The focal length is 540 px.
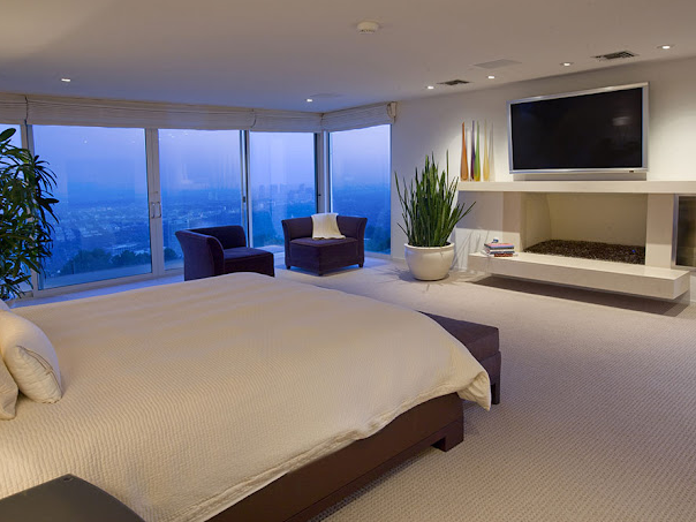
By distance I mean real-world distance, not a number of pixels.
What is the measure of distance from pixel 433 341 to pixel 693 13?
2.73m

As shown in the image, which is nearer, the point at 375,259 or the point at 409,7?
the point at 409,7

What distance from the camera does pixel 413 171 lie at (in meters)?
7.28

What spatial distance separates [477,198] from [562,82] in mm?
1620

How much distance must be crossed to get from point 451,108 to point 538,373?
4.20 metres

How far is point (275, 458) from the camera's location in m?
1.80

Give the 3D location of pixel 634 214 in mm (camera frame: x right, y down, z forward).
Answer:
(2942, -474, 5514)

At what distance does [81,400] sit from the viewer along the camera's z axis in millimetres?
1711

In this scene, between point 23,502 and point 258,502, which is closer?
point 23,502

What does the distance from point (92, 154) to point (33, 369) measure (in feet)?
18.1

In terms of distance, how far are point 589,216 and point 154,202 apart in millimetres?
5273

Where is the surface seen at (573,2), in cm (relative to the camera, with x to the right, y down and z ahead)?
(130, -149, 309)

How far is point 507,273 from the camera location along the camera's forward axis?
5769mm

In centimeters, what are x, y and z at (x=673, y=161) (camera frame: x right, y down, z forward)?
(302, -92, 497)

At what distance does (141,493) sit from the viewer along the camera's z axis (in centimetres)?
154

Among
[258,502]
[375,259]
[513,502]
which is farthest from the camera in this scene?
[375,259]

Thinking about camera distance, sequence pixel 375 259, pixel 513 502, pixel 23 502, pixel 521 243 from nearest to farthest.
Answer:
pixel 23 502 < pixel 513 502 < pixel 521 243 < pixel 375 259

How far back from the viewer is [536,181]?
5.79 meters

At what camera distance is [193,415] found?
1.69m

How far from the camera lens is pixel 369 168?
814 cm

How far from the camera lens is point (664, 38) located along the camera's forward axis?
13.0 feet

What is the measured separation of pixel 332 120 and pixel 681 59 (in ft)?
15.9

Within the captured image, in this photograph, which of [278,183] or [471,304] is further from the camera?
[278,183]
